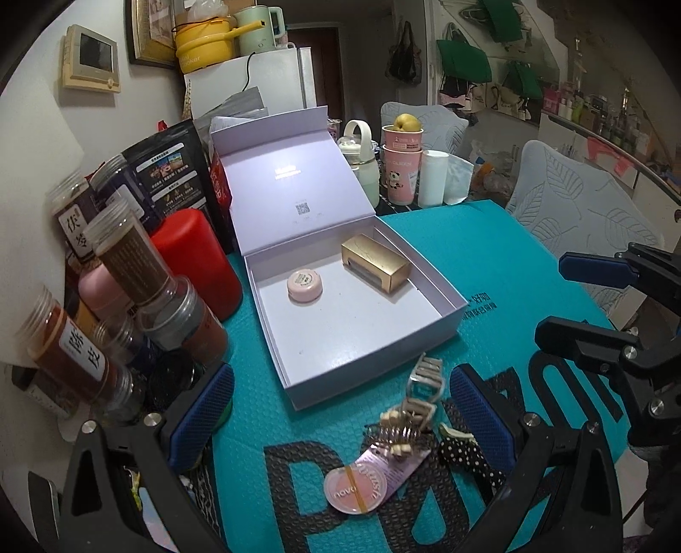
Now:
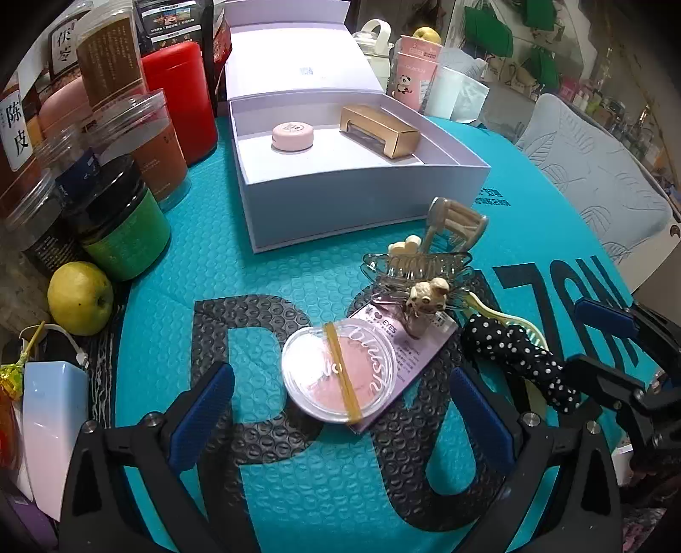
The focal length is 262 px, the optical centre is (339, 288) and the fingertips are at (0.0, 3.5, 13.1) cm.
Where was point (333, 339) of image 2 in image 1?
[350, 474]
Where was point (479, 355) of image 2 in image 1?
[449, 462]
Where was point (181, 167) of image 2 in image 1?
[223, 338]
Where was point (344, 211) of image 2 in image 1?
[353, 377]
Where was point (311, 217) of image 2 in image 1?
[331, 387]
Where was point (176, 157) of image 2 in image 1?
[218, 333]
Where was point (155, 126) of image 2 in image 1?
[196, 319]
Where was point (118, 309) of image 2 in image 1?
[206, 449]
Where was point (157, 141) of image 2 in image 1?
[201, 330]
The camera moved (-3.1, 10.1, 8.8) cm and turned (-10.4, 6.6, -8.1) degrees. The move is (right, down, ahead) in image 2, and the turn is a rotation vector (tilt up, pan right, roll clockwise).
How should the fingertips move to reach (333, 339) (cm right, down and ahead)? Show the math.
In image 1: (350, 474)
Lens distortion: too large to triangulate
Depth by eye ≈ 12.4 cm
Right of the camera = (x − centre x) × depth ÷ focal length = (333 − 339) × 12.4 ÷ 262 = -0.3 cm
Down from the camera = (y − centre y) × depth ÷ focal length = (339 − 288) × 12.4 ÷ 262 = 2.4 cm
Offset = (right, down, depth) − fingertips = (-0.3, 2.4, 12.4) − (0.0, 3.5, 13.1) = (-0.3, -1.1, -0.7) cm
Would closing now pinch that exact spot? maybe
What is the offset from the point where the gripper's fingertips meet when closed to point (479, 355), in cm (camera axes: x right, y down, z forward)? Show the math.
In image 1: (449, 462)
Lens distortion: too large to triangulate
Depth by eye ≈ 14.9 cm
Right of the camera ≈ 9.1 cm
Down from the camera ≈ 4.4 cm
Offset = (right, down, depth) − fingertips = (9.1, 4.4, 14.9) − (0.0, 3.5, 13.1) = (9.1, 0.9, 1.8) cm
Would closing now pinch that exact spot? no
